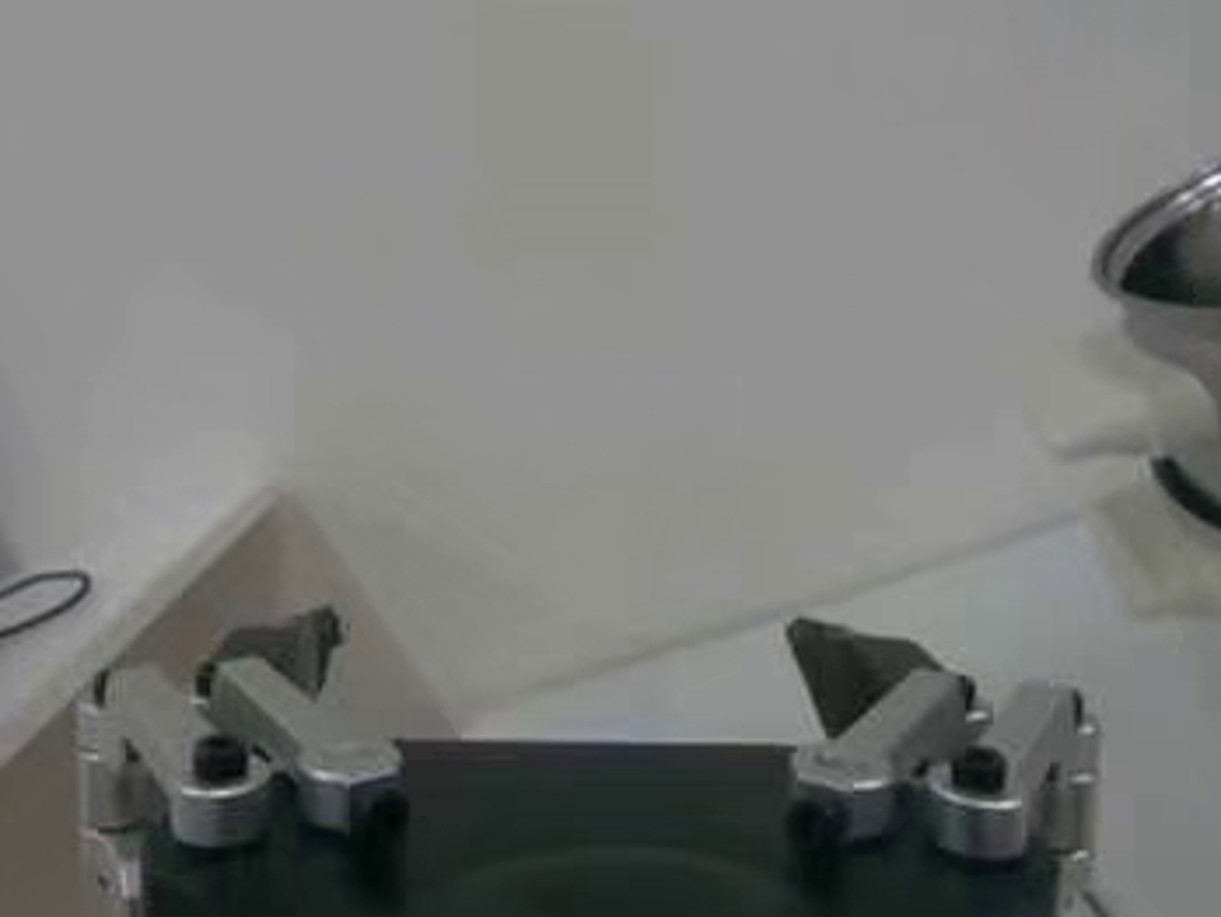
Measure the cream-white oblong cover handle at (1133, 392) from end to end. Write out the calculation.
True size: about 5.4 cm
Endpoints: (1033, 397), (1204, 390)
Apparent size = sqrt((1204 - 1033)^2 + (397 - 390)^2) = 171 px
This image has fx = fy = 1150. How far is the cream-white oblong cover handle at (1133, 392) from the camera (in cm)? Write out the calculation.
Depth = focal length * true size / apparent size = 1150 * 5.4 / 171 = 36.3 cm
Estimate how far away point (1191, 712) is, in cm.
50.1
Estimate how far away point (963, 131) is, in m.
0.665
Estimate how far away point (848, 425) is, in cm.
71.4
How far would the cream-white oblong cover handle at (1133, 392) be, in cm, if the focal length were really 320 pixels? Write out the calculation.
Depth = focal length * true size / apparent size = 320 * 5.4 / 171 = 10.1 cm
